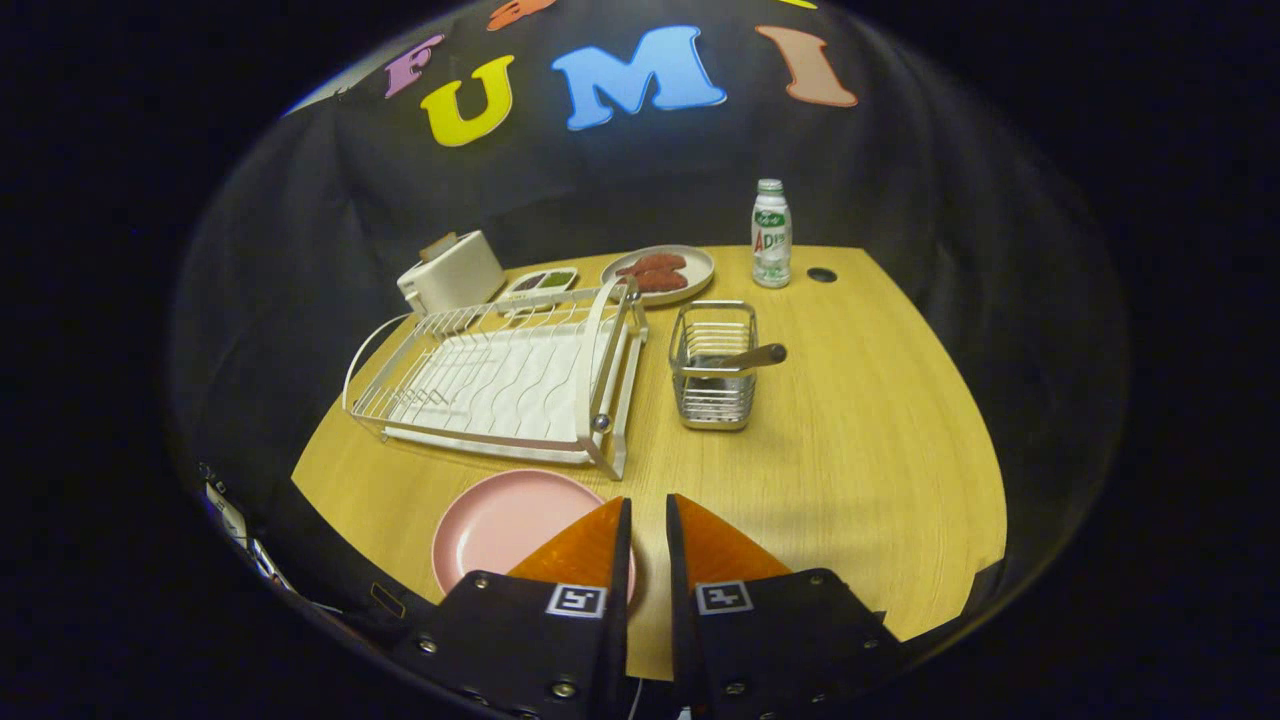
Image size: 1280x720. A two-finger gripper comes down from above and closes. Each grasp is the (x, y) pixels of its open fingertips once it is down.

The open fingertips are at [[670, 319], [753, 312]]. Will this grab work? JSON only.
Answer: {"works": false, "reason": "slips"}

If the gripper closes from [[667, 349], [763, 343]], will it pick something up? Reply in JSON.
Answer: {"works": true}

